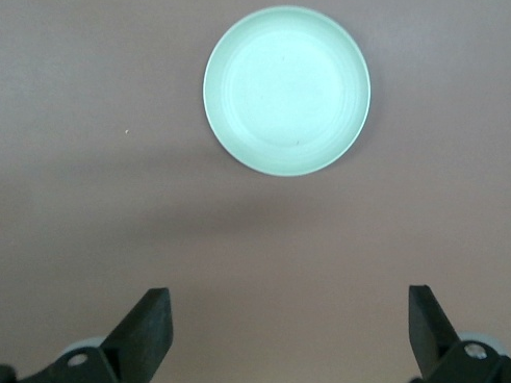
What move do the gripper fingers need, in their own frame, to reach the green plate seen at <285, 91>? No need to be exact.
3 centimetres left, 9 centimetres up and 41 centimetres forward

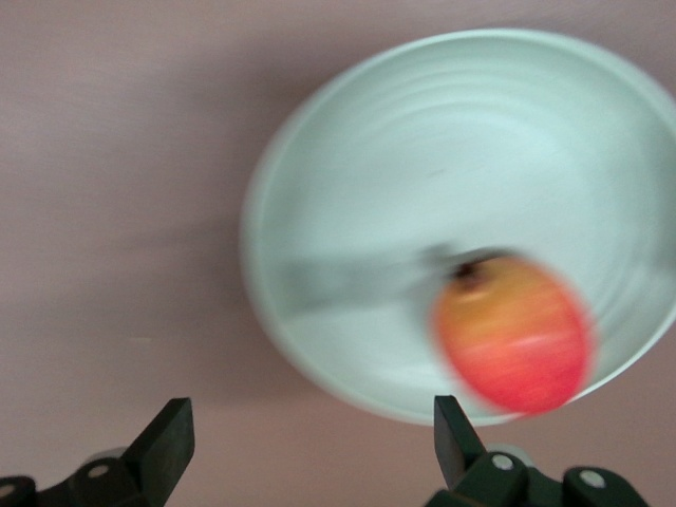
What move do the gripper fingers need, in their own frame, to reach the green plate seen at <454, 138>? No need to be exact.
7 centimetres right, 11 centimetres up and 5 centimetres forward

